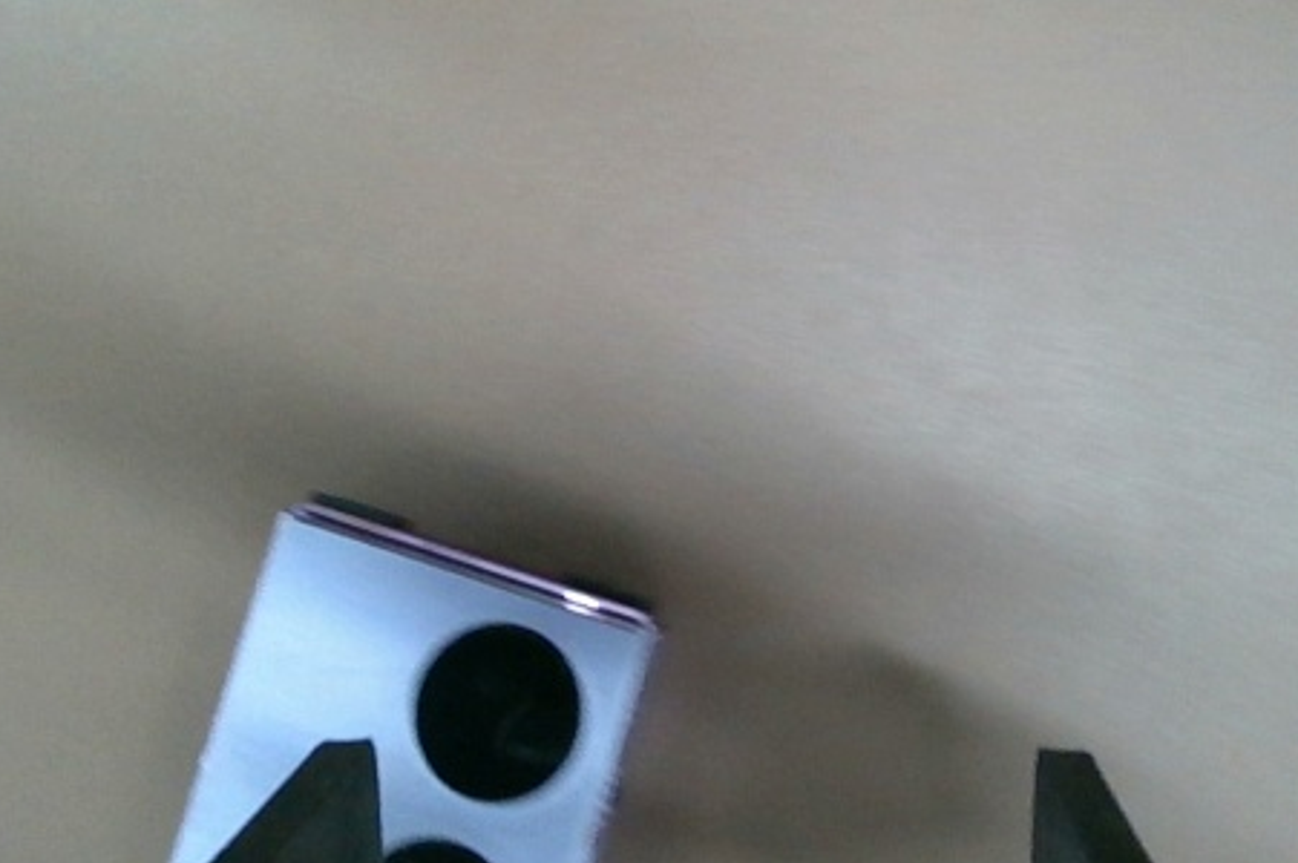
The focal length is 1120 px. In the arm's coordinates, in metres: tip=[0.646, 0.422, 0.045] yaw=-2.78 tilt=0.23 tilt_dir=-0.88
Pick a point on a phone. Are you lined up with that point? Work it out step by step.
Phone: pixel (421, 809)
Going straight down, the gripper lands at: (752, 706)
Gap right in the picture ≈ -0.055 m
Gap up in the picture ≈ -0.012 m
Picture right, in the arm's axes = (cos(yaw), sin(yaw)) = (cos(-2.78), sin(-2.78)) = (-0.935, -0.354)
Picture up, in the arm's axes = (-sin(yaw), cos(yaw)) = (0.354, -0.935)
Move = gap right · picture right + gap up · picture up = -0.055 · (-0.935, -0.354) + (-0.012) · (0.354, -0.935) = (0.047, 0.031) m
Goal = tip + move = (0.646, 0.422) + (0.047, 0.031) = (0.693, 0.453) m
Length of the move = √(0.047² + 0.031²) = 0.056 m
Lined up (within 0.02 m)? 0.056 ≥ 0.02, so no
